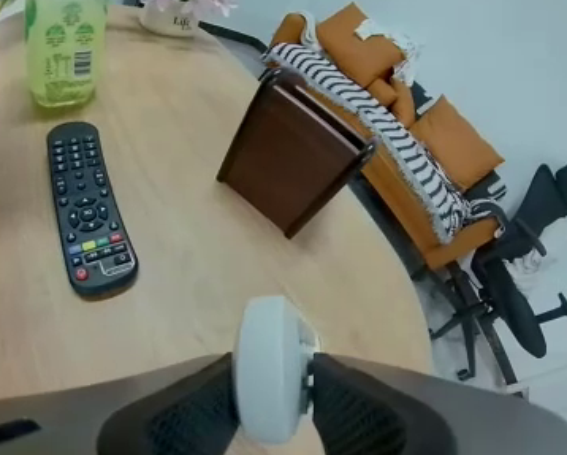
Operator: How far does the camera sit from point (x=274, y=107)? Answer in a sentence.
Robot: The distance between the lens and point (x=274, y=107) is 18.0 cm.
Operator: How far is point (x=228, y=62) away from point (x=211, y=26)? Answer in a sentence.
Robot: The distance of point (x=228, y=62) from point (x=211, y=26) is about 204.8 cm.
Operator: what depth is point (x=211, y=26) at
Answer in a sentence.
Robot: Point (x=211, y=26) is at a depth of 175.7 cm.
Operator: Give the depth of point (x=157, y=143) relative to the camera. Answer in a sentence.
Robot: Point (x=157, y=143) lies at roughly 22.6 cm from the camera.
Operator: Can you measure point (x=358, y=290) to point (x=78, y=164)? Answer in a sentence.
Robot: Point (x=78, y=164) lies at a distance from point (x=358, y=290) of about 29.6 cm.
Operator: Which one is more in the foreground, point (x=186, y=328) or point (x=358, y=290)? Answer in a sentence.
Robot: Comparing how far point (x=186, y=328) and point (x=358, y=290) are from the camera, the nearer is point (x=186, y=328).
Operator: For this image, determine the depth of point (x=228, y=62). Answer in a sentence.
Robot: The z-distance from the camera to point (x=228, y=62) is 44.7 cm.
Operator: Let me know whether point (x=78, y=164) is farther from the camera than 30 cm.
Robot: No
